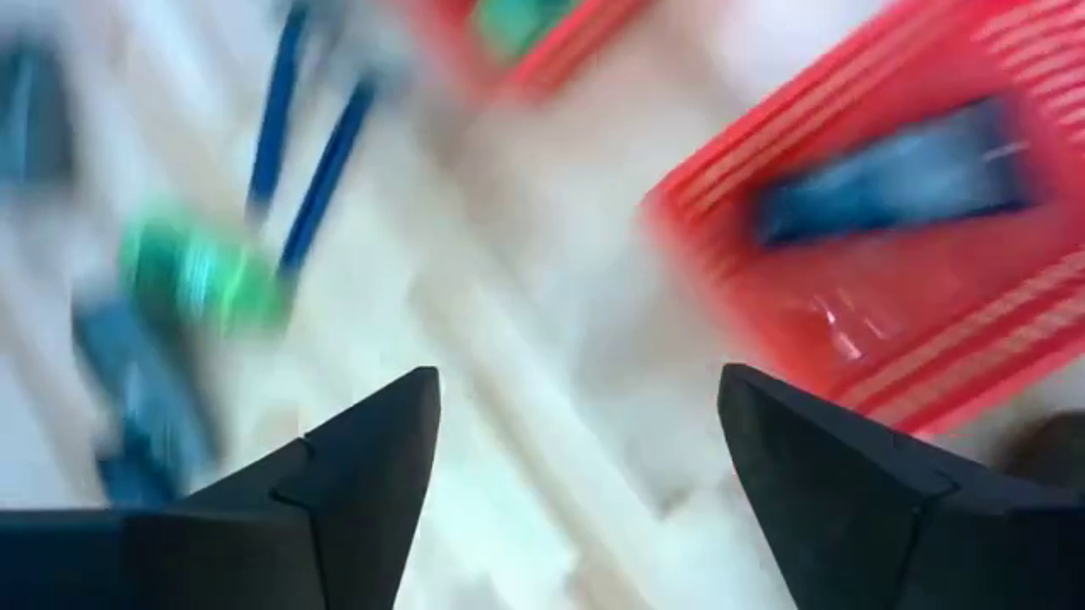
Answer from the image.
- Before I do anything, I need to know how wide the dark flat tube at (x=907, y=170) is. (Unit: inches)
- Around 1.4 in across.
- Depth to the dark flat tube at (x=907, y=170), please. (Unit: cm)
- Somewhere near 19.9 cm.
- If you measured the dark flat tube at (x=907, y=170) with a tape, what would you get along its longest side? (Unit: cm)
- My estimate is 9.5 cm.
